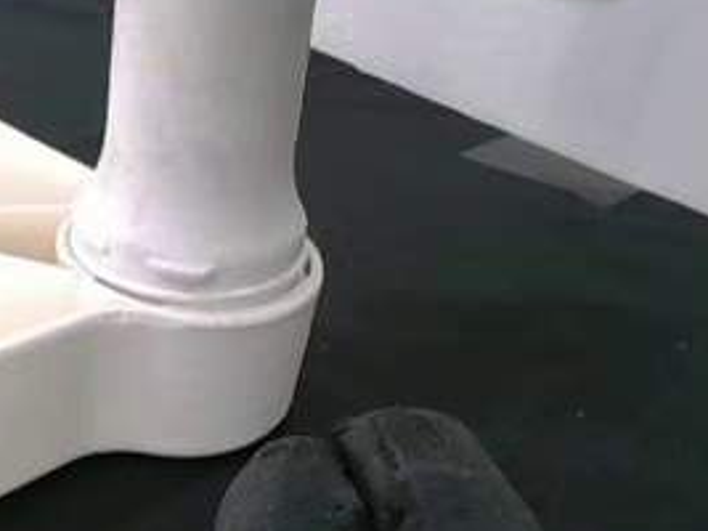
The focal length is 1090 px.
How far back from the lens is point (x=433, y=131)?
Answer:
Its depth is about 17.3 inches.
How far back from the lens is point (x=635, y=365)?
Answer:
Its depth is about 12.1 inches.
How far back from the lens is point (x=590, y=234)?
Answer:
Its depth is about 15.0 inches.
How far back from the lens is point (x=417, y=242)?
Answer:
Its depth is about 13.9 inches.
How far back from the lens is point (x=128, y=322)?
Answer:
Its depth is about 8.3 inches.
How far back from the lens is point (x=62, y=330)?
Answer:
Its depth is about 8.0 inches.
